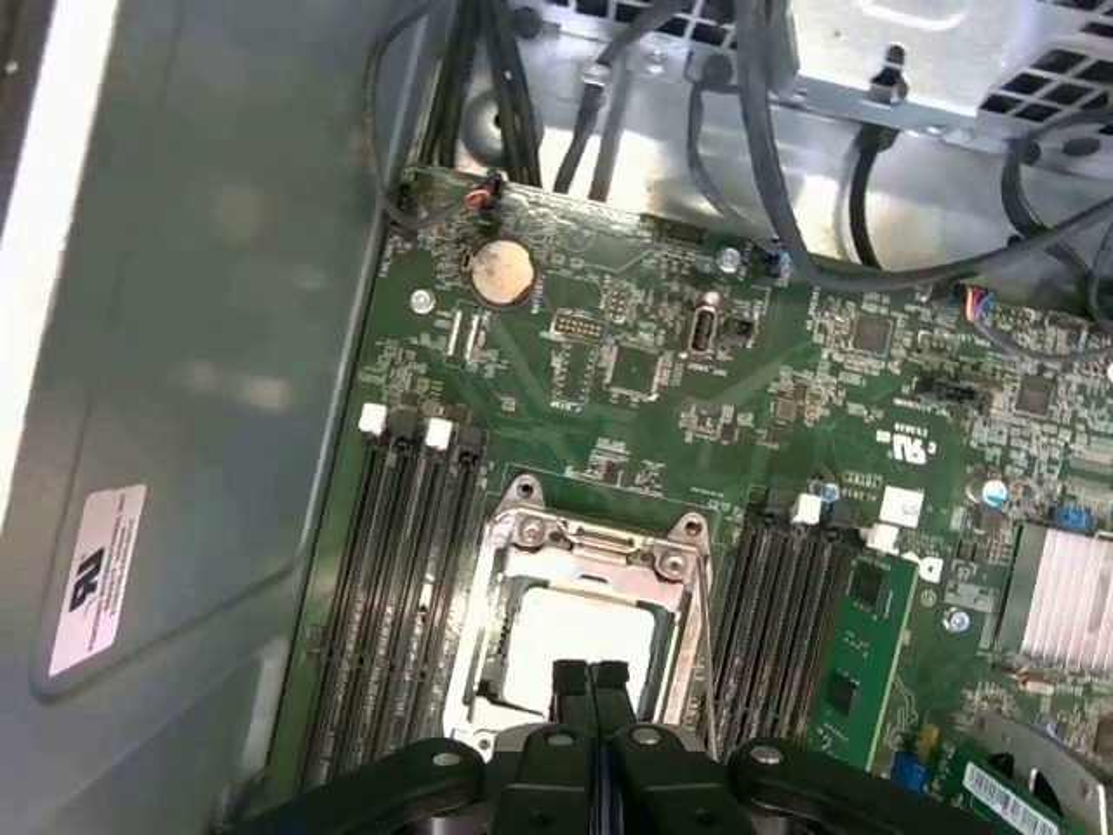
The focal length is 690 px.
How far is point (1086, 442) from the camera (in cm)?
22.7
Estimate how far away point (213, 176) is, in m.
0.114
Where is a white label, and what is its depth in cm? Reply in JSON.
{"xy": [110, 517], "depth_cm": 11.4}
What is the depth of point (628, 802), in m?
0.103
